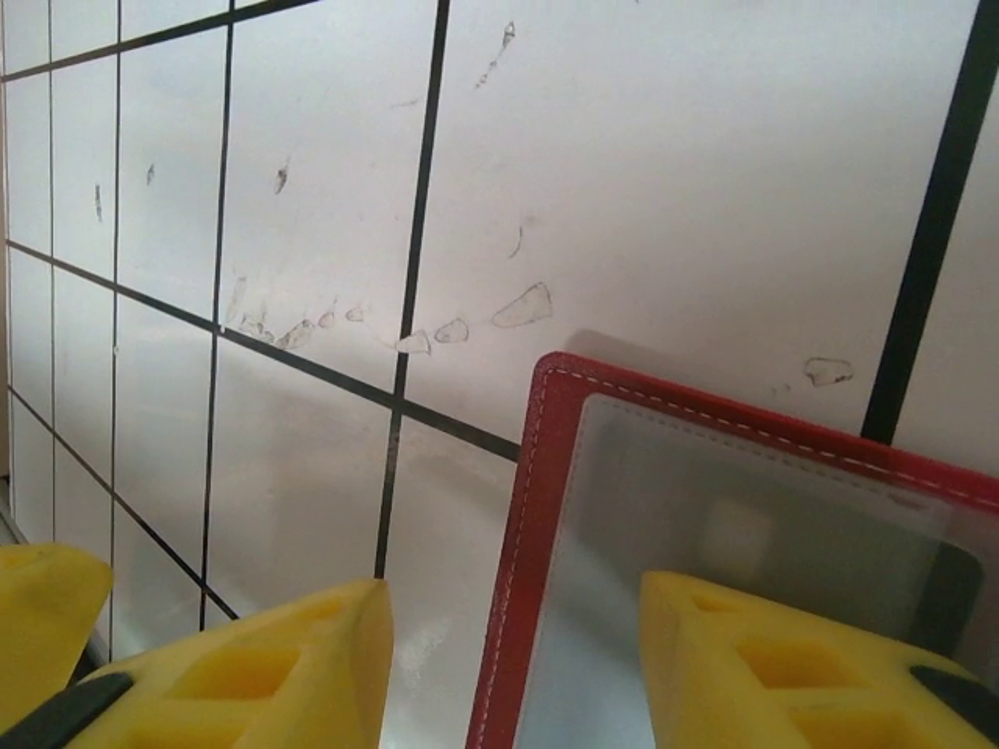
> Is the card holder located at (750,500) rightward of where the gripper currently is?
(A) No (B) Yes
B
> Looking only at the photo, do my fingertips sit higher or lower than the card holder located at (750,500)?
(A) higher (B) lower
B
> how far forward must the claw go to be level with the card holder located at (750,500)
0.8 cm.
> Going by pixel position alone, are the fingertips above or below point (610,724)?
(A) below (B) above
B
